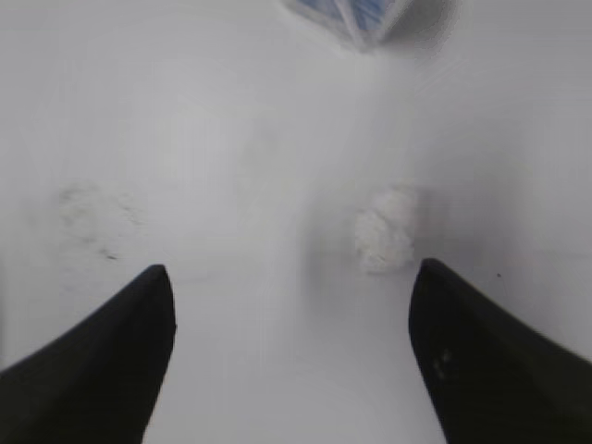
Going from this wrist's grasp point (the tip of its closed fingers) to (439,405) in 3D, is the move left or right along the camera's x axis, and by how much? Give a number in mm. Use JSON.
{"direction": "right", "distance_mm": 33}

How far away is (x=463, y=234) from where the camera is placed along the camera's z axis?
9.37 inches

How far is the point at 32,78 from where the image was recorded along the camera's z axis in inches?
9.09

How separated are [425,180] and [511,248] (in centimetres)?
5.7

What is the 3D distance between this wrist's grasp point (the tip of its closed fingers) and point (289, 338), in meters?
0.132

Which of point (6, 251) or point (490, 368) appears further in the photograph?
point (6, 251)

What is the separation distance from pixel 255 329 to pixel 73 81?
0.520 feet

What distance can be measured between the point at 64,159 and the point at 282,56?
12.3cm

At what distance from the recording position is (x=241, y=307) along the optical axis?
0.243 m

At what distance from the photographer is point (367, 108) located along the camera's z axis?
0.232 meters

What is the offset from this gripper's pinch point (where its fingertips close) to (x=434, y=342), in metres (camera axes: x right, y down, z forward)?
(0.032, 0.006, -0.016)

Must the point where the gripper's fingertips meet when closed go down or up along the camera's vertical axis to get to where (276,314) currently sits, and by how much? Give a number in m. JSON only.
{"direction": "down", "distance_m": 0.033}

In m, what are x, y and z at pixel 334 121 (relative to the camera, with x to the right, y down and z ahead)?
(0.019, -0.043, 0.232)

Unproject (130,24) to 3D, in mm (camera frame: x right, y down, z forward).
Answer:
(-84, -90, 229)

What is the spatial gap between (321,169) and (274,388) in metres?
0.121

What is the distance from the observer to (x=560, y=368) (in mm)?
72

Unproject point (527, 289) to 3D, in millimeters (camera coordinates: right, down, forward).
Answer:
(121, 45, 241)

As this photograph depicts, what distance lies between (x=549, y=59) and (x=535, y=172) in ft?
0.185

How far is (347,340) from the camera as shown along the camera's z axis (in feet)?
0.803

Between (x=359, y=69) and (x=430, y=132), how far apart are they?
48 mm

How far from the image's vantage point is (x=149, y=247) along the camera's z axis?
0.239 meters

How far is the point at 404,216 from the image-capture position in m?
0.237

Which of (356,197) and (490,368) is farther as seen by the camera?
(356,197)

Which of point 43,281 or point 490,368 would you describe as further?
point 43,281

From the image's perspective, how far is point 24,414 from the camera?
0.201ft
